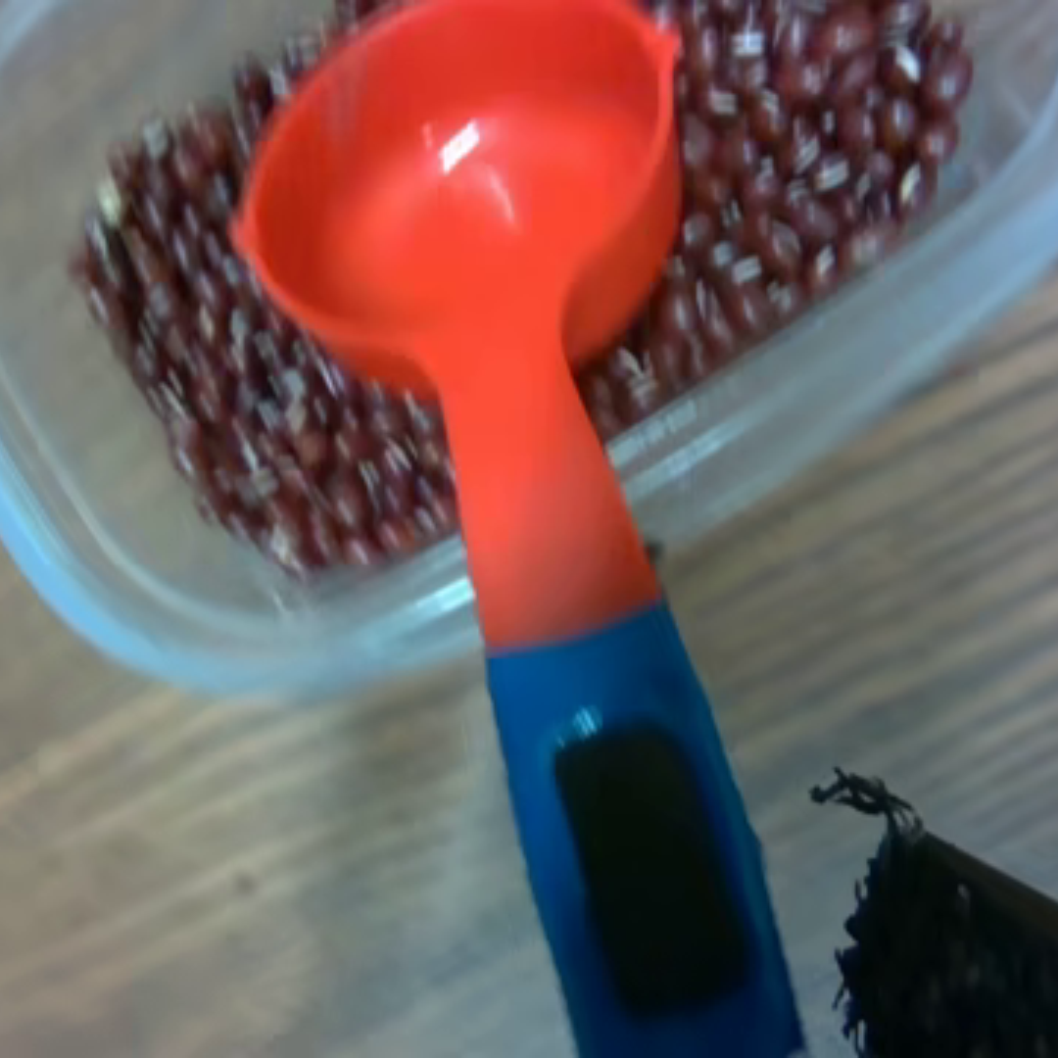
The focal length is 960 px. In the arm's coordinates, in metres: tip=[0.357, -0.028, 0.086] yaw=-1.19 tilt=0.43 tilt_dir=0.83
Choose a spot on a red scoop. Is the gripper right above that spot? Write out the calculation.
Red scoop: pixel (462, 201)
Spot straight below the gripper: (504, 680)
Error right in the image: about -0.004 m
Error up in the image: about 0.086 m
Image right, in the arm's axes = (cos(yaw), sin(yaw)) = (cos(-1.19), sin(-1.19)) = (0.372, -0.928)
Image up, in the arm's axes = (-sin(yaw), cos(yaw)) = (0.928, 0.372)
Move = error right * image right + error up * image up = -0.004 * (0.372, -0.928) + 0.086 * (0.928, 0.372) = (0.078, 0.036) m
Goal = tip + move = (0.357, -0.028) + (0.078, 0.036) = (0.435, 0.008) m
Distance to move = sqrt(0.078^2 + 0.036^2) = 0.086 m
Lined up (within 0.02 m)? 0.086 >= 0.02, so no
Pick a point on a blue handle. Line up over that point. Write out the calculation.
Blue handle: pixel (639, 841)
Spot straight below the gripper: (504, 680)
Error right in the image: about 0.023 m
Error up in the image: about 0.006 m, after correcting for the viewing angle (in raw pixels, the point is below the landing spot)
Image right, in the arm's axes = (cos(yaw), sin(yaw)) = (cos(-1.19), sin(-1.19)) = (0.372, -0.928)
Image up, in the arm's axes = (-sin(yaw), cos(yaw)) = (0.928, 0.372)
Move = error right * image right + error up * image up = 0.023 * (0.372, -0.928) + 0.006 * (0.928, 0.372) = (0.014, -0.019) m
Goal = tip + move = (0.357, -0.028) + (0.014, -0.019) = (0.371, -0.047) m
Distance to move = sqrt(0.014^2 + (-0.019)^2) = 0.024 m
Lined up to begin with (within 0.02 m)? 0.024 >= 0.02, so no
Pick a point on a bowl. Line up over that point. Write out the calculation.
Bowl: pixel (7, 83)
Spot straight below the gripper: (504, 680)
Error right in the image: about -0.068 m
Error up in the image: about 0.097 m
Image right, in the arm's axes = (cos(yaw), sin(yaw)) = (cos(-1.19), sin(-1.19)) = (0.372, -0.928)
Image up, in the arm's axes = (-sin(yaw), cos(yaw)) = (0.928, 0.372)
Move = error right * image right + error up * image up = -0.068 * (0.372, -0.928) + 0.097 * (0.928, 0.372) = (0.065, 0.099) m
Goal = tip + move = (0.357, -0.028) + (0.065, 0.099) = (0.422, 0.071) m
Distance to move = sqrt(0.065^2 + 0.099^2) = 0.118 m
Lined up to begin with (within 0.02 m)? 0.118 >= 0.02, so no
